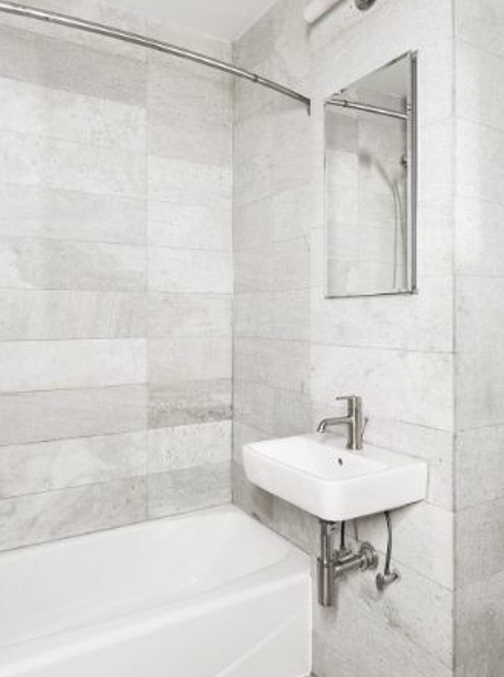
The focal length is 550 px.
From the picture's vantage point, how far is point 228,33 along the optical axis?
2.53m

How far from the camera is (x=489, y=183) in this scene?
1476 mm

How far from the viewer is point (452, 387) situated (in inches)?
55.4

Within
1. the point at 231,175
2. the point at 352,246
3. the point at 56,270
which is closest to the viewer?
the point at 352,246

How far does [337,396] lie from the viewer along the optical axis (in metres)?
1.83

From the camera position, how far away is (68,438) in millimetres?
2219

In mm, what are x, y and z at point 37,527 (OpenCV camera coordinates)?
(-841, 747, 2163)

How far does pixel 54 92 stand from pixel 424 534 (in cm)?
207

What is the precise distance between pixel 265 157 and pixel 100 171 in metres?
0.68

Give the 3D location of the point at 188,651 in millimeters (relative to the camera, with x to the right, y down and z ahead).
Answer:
(-200, 994, 1720)

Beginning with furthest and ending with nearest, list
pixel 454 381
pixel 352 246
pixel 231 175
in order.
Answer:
pixel 231 175, pixel 352 246, pixel 454 381

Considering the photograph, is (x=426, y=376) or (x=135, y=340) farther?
(x=135, y=340)

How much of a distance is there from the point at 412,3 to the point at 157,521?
211cm

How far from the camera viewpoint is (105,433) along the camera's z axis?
2297mm

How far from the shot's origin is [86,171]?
7.37ft

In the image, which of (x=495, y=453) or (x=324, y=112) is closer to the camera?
(x=495, y=453)

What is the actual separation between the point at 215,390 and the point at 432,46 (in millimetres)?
1640

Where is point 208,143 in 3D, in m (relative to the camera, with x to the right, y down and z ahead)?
(-0.20, -0.88, 2.52)

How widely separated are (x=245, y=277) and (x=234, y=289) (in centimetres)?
12

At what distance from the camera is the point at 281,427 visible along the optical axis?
7.39 ft

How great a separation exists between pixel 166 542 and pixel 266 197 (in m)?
1.54

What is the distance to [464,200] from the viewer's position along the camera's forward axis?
144 centimetres

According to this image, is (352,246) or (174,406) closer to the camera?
(352,246)
